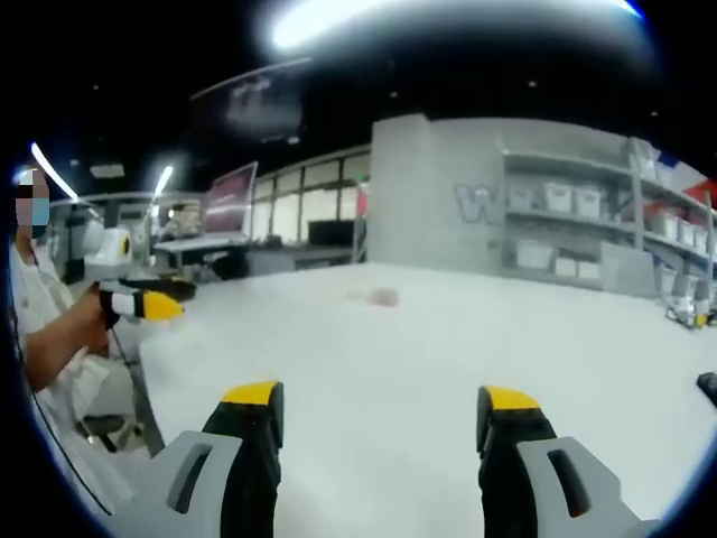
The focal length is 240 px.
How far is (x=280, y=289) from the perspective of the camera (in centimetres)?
60.3

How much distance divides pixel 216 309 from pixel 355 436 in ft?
1.279

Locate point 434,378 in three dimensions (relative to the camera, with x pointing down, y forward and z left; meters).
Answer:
(0.113, 0.239, -0.066)

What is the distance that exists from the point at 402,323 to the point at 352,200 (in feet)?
12.674

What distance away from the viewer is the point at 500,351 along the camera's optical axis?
0.299m

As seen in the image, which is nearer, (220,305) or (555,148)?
(220,305)

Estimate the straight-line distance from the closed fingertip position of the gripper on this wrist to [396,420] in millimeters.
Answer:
80

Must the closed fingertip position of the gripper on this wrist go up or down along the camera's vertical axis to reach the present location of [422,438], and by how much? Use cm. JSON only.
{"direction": "down", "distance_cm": 7.1}

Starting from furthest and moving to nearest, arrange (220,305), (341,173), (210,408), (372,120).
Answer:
(341,173)
(372,120)
(220,305)
(210,408)

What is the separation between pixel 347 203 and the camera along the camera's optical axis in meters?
4.032

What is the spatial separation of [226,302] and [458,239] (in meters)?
3.122

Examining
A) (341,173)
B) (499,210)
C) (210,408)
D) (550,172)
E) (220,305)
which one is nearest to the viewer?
(210,408)

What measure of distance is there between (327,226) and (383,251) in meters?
0.982

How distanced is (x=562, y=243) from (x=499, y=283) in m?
2.524

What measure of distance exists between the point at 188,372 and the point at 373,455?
21.3cm

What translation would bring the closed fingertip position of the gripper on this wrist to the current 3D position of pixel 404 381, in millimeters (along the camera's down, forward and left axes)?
(57, 106, -21)

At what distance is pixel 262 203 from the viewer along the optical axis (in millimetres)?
4936

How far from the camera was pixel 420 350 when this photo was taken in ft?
1.016

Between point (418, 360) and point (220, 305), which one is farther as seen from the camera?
point (220, 305)

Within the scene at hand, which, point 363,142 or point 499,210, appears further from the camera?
point 363,142

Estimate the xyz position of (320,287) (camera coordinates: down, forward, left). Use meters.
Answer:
(0.033, 0.667, 0.153)

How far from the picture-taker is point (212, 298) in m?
0.459

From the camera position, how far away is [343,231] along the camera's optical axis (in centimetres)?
352.2

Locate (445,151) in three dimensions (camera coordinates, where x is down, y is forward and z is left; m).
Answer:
(-1.810, 2.999, -1.032)

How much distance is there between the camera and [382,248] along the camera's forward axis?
357.3 centimetres

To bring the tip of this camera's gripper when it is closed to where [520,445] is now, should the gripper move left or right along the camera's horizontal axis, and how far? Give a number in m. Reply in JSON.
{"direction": "right", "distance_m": 0.034}

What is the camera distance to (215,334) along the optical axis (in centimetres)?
29.1
